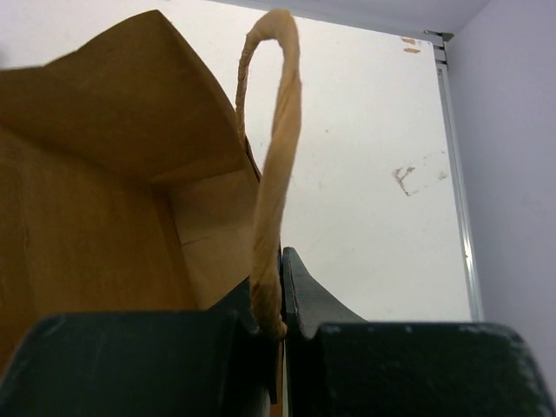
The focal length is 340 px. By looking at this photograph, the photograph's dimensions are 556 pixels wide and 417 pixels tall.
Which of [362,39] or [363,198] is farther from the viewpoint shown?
[362,39]

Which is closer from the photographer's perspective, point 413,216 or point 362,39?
point 413,216

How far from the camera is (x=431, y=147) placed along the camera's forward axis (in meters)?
0.544

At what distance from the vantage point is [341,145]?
0.502 m

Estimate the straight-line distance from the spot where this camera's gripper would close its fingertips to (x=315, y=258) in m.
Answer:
0.309

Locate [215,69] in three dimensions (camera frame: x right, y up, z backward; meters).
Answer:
(-0.097, 0.202, -0.478)

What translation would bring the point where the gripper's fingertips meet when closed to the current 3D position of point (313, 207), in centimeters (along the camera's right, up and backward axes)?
(4.0, 2.7, -31.9)

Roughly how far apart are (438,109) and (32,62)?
23.06 inches

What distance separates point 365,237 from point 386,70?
0.282 m

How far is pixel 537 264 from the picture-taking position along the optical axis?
46.0 cm

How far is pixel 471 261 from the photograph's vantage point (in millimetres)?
525

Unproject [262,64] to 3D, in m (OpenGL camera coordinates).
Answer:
(-0.032, 0.218, -0.498)

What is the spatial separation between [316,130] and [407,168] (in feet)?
0.505

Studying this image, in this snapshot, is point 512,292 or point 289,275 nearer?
point 289,275

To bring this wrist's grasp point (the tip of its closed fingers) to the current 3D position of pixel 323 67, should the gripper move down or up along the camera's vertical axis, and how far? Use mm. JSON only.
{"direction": "up", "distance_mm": 244}

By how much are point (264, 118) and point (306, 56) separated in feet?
0.427

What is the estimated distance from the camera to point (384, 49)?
565 mm

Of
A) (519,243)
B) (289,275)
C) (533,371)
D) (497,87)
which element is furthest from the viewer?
(497,87)

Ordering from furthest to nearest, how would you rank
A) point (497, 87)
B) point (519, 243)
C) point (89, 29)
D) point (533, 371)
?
point (497, 87) → point (519, 243) → point (89, 29) → point (533, 371)

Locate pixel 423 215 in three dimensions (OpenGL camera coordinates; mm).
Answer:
(208, -2, -512)

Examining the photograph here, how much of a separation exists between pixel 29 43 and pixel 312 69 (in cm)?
37.3

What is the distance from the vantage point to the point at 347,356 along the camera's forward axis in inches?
1.23

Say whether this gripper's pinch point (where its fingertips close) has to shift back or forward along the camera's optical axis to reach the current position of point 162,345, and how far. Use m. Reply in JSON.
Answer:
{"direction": "back", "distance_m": 0.117}

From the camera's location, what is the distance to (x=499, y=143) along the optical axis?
0.525m

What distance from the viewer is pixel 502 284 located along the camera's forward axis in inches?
20.01

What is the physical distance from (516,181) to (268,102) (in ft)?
1.242

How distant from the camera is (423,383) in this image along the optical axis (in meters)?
0.030
